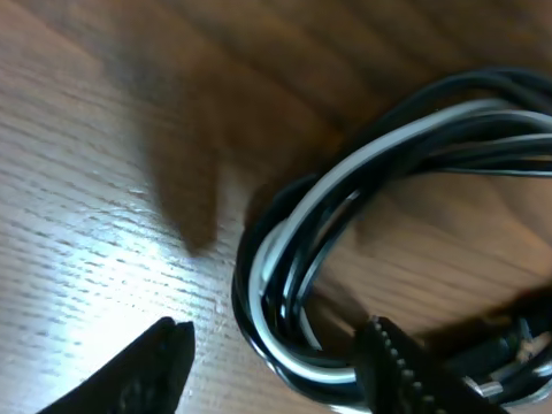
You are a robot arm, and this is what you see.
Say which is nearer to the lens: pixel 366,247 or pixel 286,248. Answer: pixel 286,248
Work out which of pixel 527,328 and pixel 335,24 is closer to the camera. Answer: pixel 335,24
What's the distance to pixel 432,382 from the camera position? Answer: 6.3cm
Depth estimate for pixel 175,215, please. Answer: 10.7cm
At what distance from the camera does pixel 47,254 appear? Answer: 10.5cm
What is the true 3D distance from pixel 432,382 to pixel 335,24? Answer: 8.3cm
